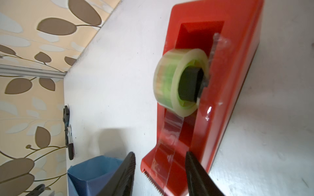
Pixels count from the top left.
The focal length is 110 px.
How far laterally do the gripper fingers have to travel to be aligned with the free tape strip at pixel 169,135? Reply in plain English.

1.0cm right or so.

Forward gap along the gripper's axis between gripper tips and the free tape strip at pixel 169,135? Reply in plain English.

Still 1.6cm.

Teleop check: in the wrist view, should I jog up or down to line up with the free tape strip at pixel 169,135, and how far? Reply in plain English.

Estimate: 0.8cm up.

